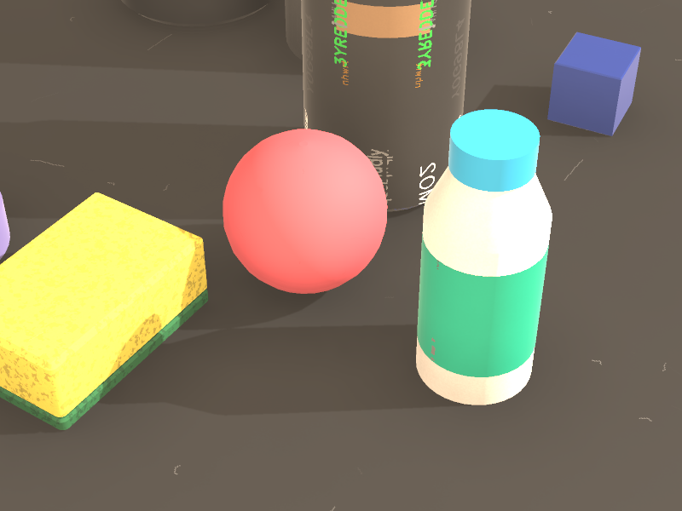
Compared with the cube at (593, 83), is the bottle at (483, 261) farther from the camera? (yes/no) No
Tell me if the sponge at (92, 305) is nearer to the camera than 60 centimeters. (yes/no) Yes
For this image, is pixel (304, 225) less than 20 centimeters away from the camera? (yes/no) No
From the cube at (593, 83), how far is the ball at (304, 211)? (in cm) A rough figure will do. 19 centimeters
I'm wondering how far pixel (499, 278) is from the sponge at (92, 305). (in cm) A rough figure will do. 15 centimeters
